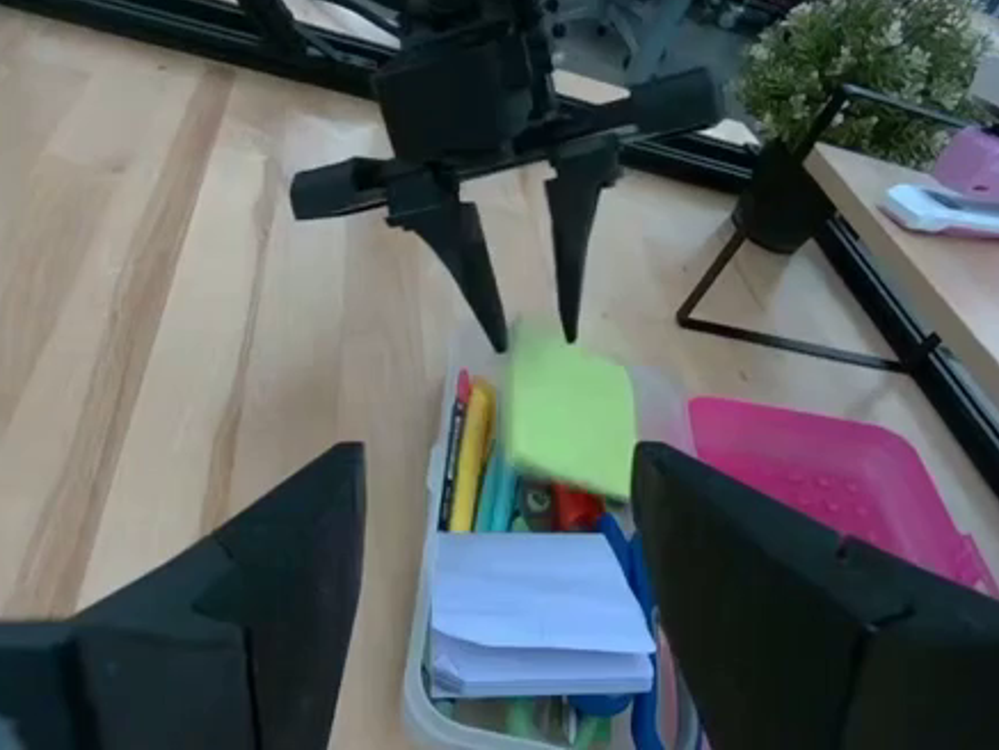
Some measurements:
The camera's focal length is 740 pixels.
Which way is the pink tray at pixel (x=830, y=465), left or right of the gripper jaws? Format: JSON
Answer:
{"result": "right"}
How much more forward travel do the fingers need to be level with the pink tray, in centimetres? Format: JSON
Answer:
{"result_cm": 27.9}
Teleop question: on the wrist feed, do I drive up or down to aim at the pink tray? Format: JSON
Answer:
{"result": "down"}
